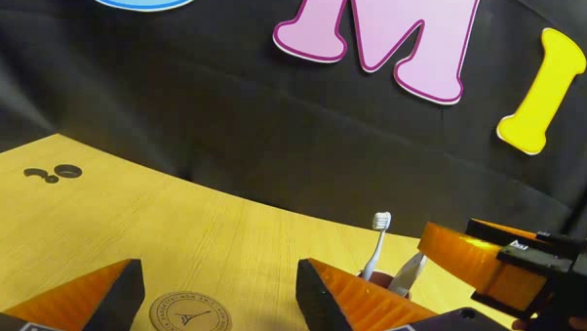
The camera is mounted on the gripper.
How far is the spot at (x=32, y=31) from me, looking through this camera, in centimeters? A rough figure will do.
40 centimeters

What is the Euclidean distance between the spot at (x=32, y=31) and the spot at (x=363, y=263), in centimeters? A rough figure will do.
82 centimeters

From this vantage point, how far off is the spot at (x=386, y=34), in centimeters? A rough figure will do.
45 centimeters

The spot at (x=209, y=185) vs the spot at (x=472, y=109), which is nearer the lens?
The spot at (x=472, y=109)

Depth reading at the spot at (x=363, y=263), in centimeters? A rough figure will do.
55 centimeters

